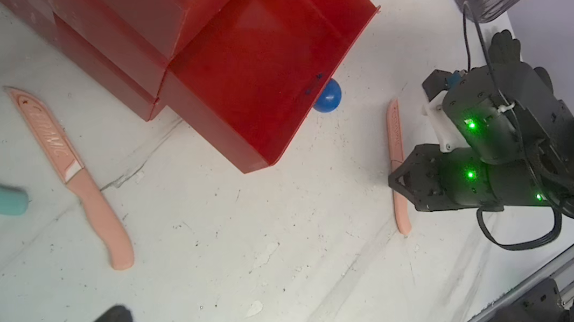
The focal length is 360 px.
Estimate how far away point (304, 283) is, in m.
0.387
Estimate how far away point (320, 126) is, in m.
0.445
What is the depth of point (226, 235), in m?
0.361
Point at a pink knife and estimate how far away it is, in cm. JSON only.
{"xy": [48, 131], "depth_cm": 30.7}
